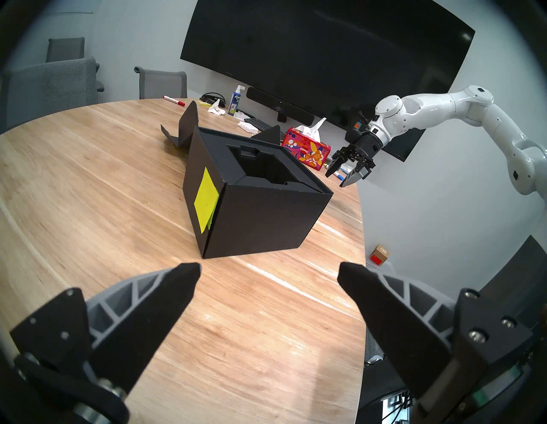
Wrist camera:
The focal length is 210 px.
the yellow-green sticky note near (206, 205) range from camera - 31.6 cm
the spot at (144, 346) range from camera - 6.5 cm
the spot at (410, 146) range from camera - 114.4 cm
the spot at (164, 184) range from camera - 46.4 cm
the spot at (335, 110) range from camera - 119.2 cm
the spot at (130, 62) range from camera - 148.8 cm
